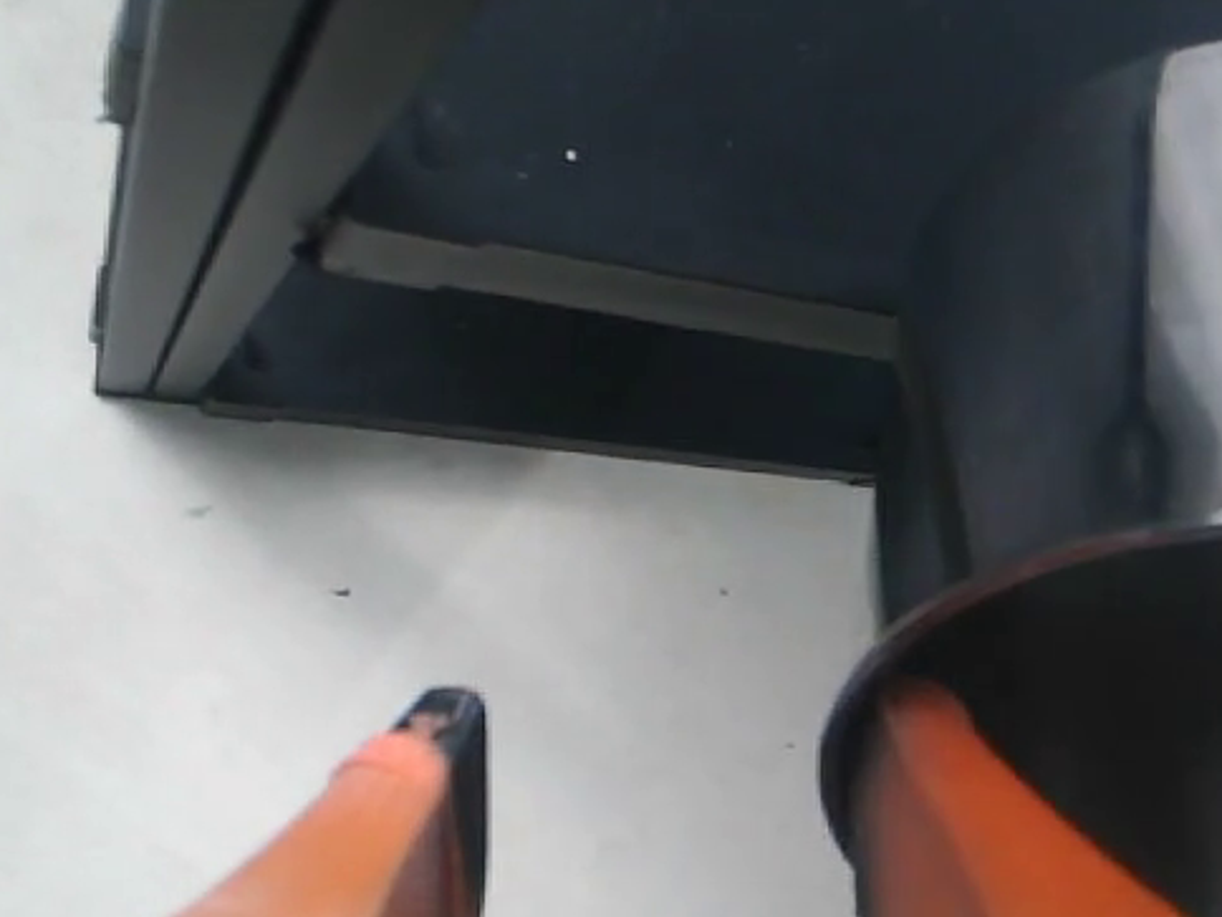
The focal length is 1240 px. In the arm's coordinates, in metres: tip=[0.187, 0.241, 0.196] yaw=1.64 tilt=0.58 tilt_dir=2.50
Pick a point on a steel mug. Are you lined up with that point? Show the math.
Steel mug: pixel (1198, 296)
Where the gripper would land: (339, 624)
Gap right in the image ~ 0.038 m
Gap up in the image ~ 0.045 m
Image right, in the arm's axes = (cos(yaw), sin(yaw)) = (cos(1.64), sin(1.64)) = (-0.069, 0.998)
Image up, in the arm's axes = (-sin(yaw), cos(yaw)) = (-0.998, -0.069)
Move = gap right * image right + gap up * image up = 0.038 * (-0.069, 0.998) + 0.045 * (-0.998, -0.069) = (-0.048, 0.035) m
Target = tip + move = (0.187, 0.241) + (-0.048, 0.035) = (0.139, 0.276) m
Length of the move = sqrt((-0.048)**2 + 0.035**2) = 0.059 m
Lined up (within 0.02 m)? 0.059 >= 0.02, so no
